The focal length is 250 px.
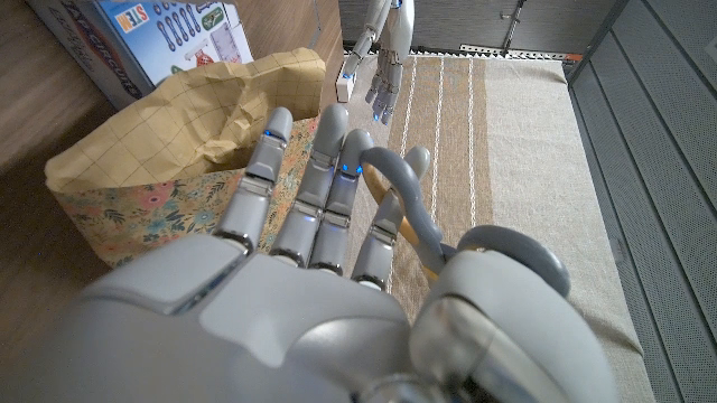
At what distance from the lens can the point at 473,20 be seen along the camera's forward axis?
1704 millimetres

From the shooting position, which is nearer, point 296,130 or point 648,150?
point 296,130

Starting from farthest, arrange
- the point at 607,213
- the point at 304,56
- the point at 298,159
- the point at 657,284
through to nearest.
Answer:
the point at 607,213 > the point at 657,284 > the point at 298,159 > the point at 304,56

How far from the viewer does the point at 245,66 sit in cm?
26.7

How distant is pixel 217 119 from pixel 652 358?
71.29 inches

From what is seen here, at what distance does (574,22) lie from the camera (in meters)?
1.626

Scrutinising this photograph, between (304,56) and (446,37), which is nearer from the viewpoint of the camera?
(304,56)

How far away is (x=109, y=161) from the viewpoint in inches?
7.63

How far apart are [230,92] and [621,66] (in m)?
2.217

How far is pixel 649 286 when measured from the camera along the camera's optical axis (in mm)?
1170

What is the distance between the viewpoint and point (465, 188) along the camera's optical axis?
2.403 ft

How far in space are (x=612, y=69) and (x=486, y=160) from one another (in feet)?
5.179

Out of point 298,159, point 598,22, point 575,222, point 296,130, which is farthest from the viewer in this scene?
point 598,22

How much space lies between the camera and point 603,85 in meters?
1.619

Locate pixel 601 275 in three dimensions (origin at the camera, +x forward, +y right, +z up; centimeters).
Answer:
(59.0, 56.3, -14.5)

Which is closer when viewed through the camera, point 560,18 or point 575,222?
point 575,222

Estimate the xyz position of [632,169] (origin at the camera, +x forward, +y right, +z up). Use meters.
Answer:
(1.346, 1.453, 0.200)

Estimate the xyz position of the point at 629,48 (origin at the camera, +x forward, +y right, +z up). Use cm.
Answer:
(146.7, 156.3, 87.7)

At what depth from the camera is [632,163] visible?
1.351 metres

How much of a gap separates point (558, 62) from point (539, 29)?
3.461 ft

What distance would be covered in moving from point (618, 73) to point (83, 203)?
91.92 inches

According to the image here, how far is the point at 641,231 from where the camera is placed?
4.101ft

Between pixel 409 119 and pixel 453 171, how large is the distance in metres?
0.248
